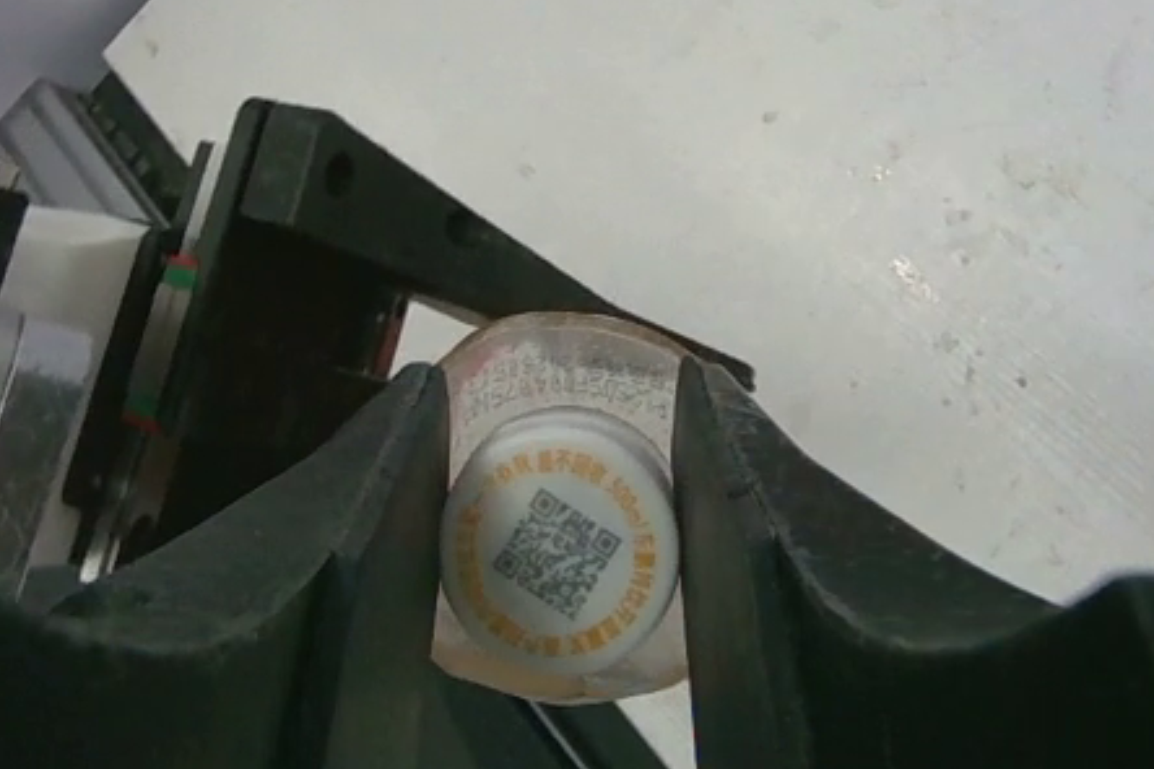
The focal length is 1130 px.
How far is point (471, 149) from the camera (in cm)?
59.9
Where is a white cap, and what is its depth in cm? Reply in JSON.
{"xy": [560, 523], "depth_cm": 12.8}
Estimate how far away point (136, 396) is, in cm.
19.1
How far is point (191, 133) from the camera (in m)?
0.669
